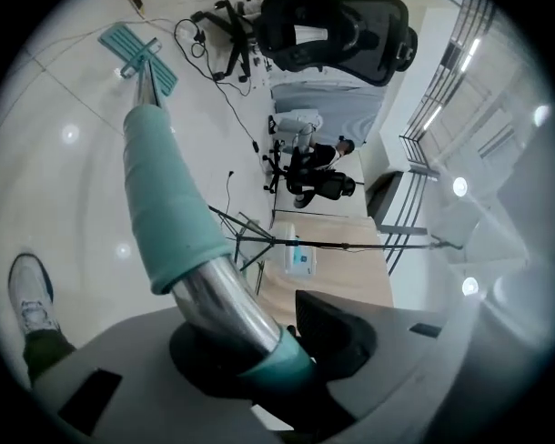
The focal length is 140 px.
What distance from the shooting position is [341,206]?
2230mm

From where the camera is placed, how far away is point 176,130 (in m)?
0.401

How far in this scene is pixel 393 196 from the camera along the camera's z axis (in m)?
2.328

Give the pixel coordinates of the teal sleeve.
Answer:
(166,198)

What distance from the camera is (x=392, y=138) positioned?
7.957ft

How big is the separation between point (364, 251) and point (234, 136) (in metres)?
1.981

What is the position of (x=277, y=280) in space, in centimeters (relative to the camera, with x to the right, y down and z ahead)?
(0.6, 69.5, 155.0)

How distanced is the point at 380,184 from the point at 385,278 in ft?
8.456

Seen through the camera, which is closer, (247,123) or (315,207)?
(247,123)

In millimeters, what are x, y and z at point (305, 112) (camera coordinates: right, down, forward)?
(415, -1626, 1692)

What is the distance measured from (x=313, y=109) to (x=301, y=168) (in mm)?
1121

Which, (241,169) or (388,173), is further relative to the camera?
(388,173)

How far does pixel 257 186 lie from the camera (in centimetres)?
138.7

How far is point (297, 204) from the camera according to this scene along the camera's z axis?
6.629 ft

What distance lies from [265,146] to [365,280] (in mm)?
2036

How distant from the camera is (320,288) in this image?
1461 mm

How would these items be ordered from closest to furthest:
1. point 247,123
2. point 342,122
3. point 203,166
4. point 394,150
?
point 203,166, point 247,123, point 342,122, point 394,150

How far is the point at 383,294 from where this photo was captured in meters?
1.323
